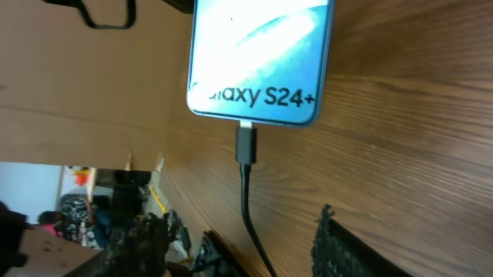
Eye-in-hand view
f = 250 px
Along the tool axis, the phone sits beyond the tool tip by 6 cm.
Lining up the fingers on the phone means moving them 1 cm to the right and 6 cm up.
